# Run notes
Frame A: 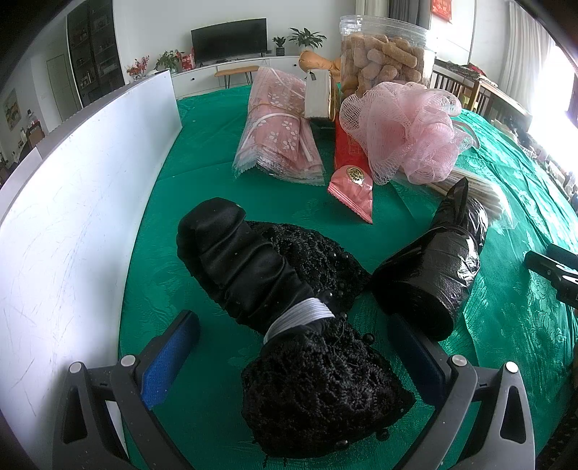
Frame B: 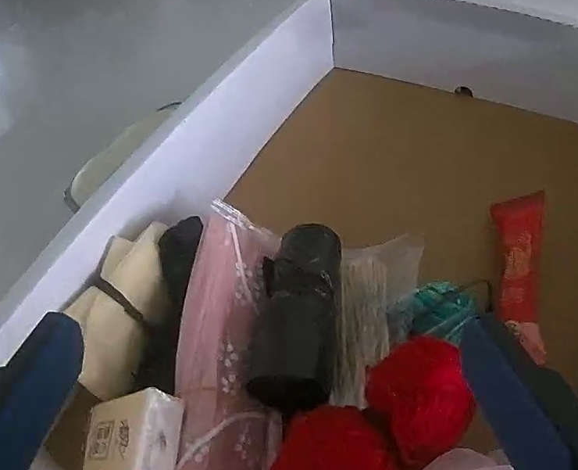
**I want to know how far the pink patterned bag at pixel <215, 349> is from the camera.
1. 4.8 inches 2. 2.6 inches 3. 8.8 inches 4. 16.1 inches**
3. 8.8 inches

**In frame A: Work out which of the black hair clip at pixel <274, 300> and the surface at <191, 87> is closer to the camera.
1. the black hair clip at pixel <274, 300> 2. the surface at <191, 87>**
1. the black hair clip at pixel <274, 300>

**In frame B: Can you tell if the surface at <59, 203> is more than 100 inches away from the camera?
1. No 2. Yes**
1. No

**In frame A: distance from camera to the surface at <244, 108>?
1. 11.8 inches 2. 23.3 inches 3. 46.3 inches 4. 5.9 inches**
1. 11.8 inches

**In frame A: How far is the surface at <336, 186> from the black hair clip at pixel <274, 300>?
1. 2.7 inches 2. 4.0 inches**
2. 4.0 inches

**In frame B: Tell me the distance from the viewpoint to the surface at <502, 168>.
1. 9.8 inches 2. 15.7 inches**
2. 15.7 inches

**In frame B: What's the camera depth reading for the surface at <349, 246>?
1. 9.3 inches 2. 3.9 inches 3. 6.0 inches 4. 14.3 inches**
4. 14.3 inches

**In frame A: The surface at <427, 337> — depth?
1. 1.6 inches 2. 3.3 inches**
2. 3.3 inches

